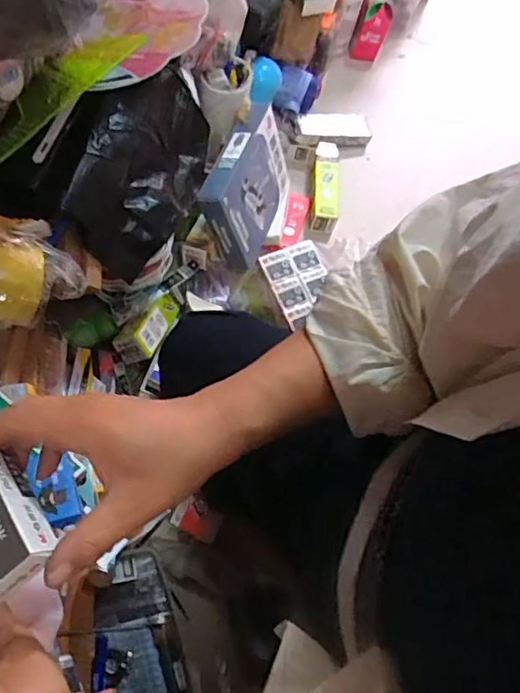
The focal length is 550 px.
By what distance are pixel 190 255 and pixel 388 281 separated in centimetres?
63.0

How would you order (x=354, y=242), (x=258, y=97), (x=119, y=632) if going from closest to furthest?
1. (x=119, y=632)
2. (x=354, y=242)
3. (x=258, y=97)

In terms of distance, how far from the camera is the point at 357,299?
376 mm

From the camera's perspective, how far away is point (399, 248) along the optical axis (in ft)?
1.249

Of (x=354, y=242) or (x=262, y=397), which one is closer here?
(x=262, y=397)

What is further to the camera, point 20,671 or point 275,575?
point 275,575

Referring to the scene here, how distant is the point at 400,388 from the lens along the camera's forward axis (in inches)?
14.46

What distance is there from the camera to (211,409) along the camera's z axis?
1.075 feet

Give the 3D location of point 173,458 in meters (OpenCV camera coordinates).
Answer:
(-0.050, 0.062, 0.301)

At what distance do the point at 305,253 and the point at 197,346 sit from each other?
0.264m

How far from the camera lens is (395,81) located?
4.947 feet

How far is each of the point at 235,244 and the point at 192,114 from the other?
0.263 metres

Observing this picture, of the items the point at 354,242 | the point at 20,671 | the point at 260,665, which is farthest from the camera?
the point at 354,242

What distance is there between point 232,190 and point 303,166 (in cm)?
34.6

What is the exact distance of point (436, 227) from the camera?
15.43 inches

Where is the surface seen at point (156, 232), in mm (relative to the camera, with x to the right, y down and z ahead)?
(-145, -155, 741)

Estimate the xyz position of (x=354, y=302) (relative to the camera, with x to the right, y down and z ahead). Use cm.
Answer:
(5.6, -2.8, 37.2)

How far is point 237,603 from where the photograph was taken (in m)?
0.769

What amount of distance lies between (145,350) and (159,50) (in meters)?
0.409

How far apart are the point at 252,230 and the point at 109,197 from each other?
33.8 centimetres

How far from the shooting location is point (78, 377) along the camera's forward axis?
2.631 feet

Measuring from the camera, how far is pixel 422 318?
0.364 metres

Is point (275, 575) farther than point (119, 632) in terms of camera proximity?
Yes
